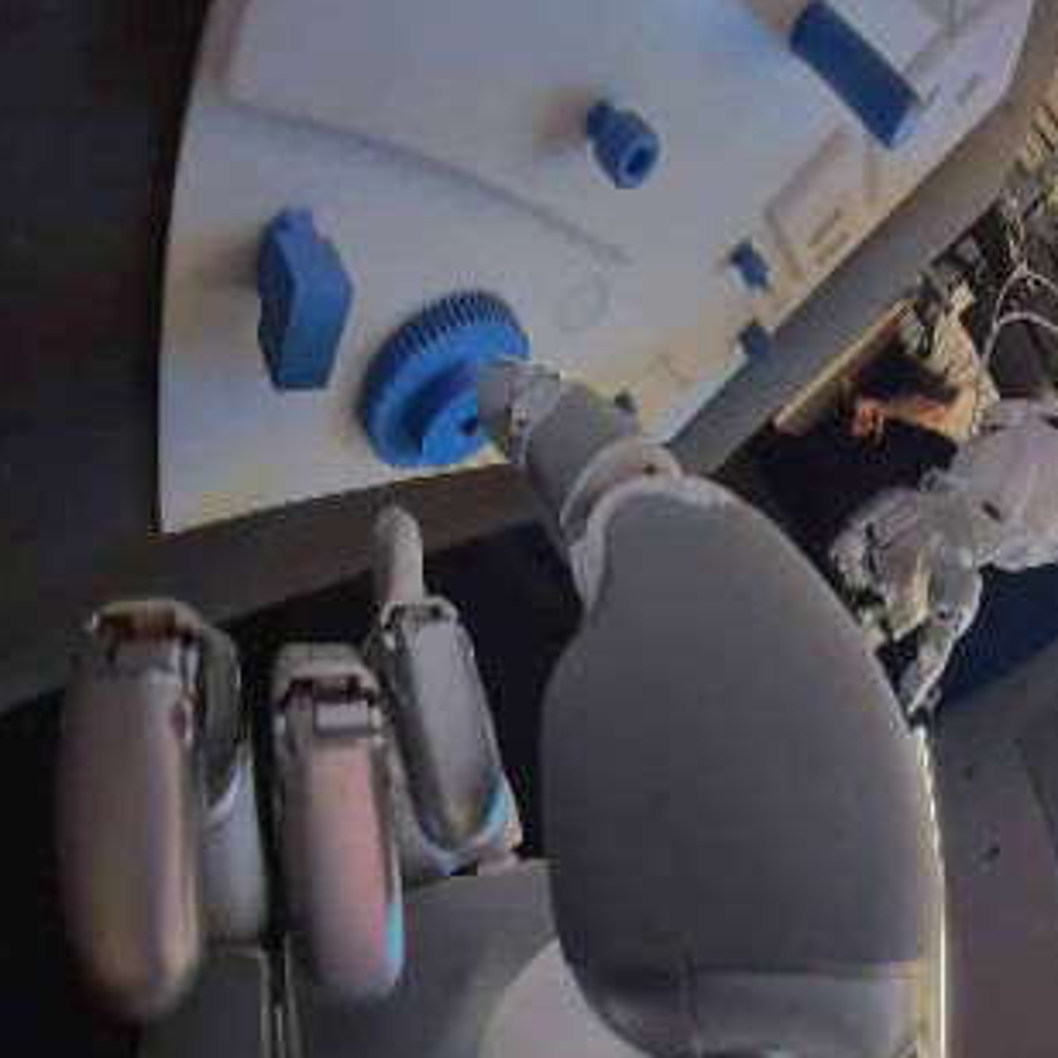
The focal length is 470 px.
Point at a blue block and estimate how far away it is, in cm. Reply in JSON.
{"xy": [297, 300], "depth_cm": 6.9}
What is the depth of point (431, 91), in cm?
6.7
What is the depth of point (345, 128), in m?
0.066
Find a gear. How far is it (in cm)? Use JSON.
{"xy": [441, 379], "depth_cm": 13.2}
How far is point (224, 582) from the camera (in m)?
0.182
